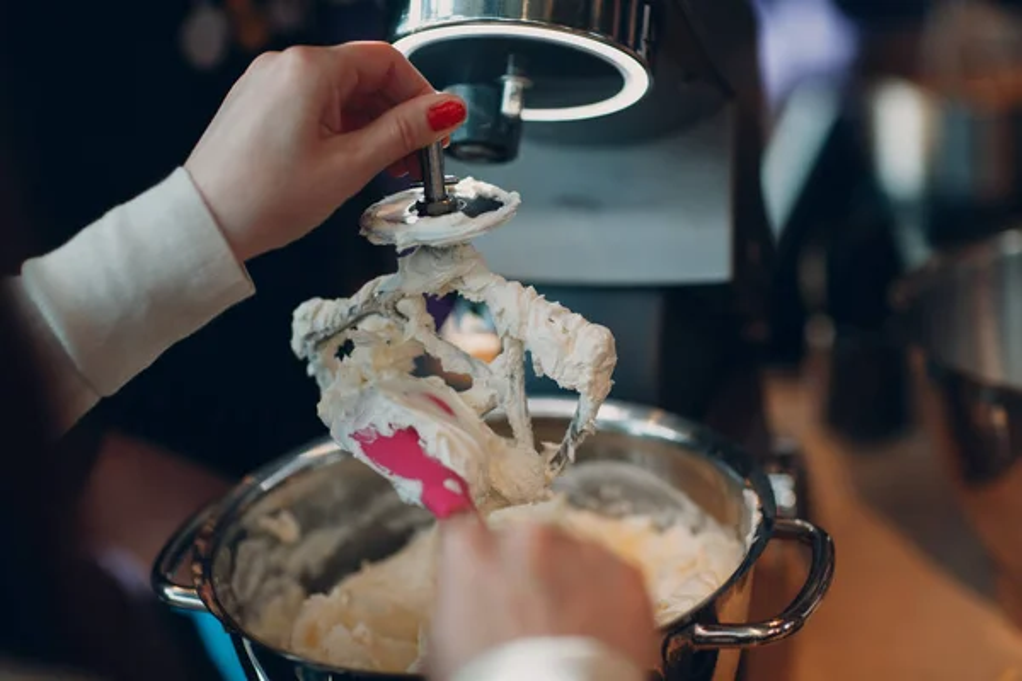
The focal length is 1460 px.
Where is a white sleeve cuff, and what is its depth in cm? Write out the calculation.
Position in the image: (137, 283)
Opposite edges: (58, 339), (215, 225)
Apparent size = √((215 − 58)² + (339 − 225)²) = 194 px
Actual size ≈ 8.0 cm
Distance = focal length × actual size ÷ apparent size = 1460 × 8.0 ÷ 194 = 60.2 cm
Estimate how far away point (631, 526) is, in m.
0.80
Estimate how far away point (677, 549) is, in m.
0.77
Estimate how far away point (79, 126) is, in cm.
81.2
